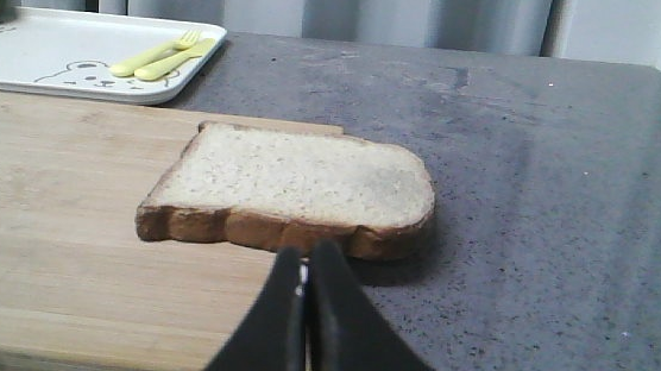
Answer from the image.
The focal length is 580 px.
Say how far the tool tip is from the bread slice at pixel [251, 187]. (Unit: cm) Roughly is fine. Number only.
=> 18
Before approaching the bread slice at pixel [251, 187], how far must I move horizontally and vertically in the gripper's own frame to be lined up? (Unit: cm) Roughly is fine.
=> left: 3, down: 6
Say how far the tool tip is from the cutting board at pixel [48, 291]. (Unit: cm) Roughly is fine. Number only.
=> 16
